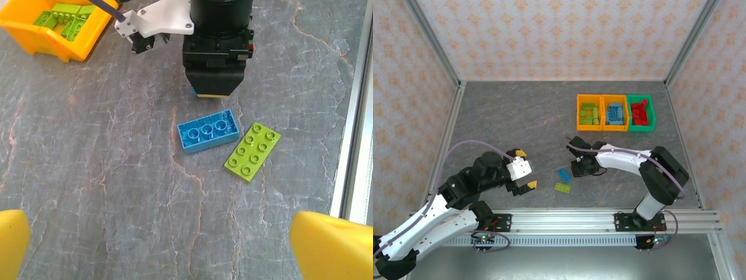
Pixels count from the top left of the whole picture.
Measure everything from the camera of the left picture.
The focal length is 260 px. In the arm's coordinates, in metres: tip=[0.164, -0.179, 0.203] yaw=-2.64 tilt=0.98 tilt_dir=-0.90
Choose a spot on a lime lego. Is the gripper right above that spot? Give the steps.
Lime lego: at (252, 152)
Going straight down, the gripper lands at: (211, 252)
Offset right in the image ≈ 0.056 m
Offset up in the image ≈ 0.097 m
Image right, in the arm's axes = (cos(yaw), sin(yaw)) = (cos(-2.64), sin(-2.64)) = (-0.877, -0.481)
Image up, in the arm's axes = (-sin(yaw), cos(yaw)) = (0.481, -0.877)
Move = offset right × image right + offset up × image up = 0.056 × (-0.877, -0.481) + 0.097 × (0.481, -0.877) = (-0.002, -0.112) m
New position = tip + move = (0.164, -0.179) + (-0.002, -0.112) = (0.162, -0.291) m
Length of the move = √((-0.002)² + (-0.112)²) = 0.112 m
Lined up (within 0.02 m)? 0.112 ≥ 0.02, so no
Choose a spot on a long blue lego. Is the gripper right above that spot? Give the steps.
Long blue lego: at (209, 130)
Going straight down, the gripper lands at: (211, 252)
Offset right in the image ≈ 0.013 m
Offset up in the image ≈ 0.128 m
Image right, in the arm's axes = (cos(yaw), sin(yaw)) = (cos(-2.64), sin(-2.64)) = (-0.877, -0.481)
Image up, in the arm's axes = (-sin(yaw), cos(yaw)) = (0.481, -0.877)
Move = offset right × image right + offset up × image up = 0.013 × (-0.877, -0.481) + 0.128 × (0.481, -0.877) = (0.050, -0.119) m
New position = tip + move = (0.164, -0.179) + (0.050, -0.119) = (0.214, -0.298) m
Length of the move = √(0.050² + (-0.119)²) = 0.129 m
Lined up (within 0.02 m)? 0.129 ≥ 0.02, so no
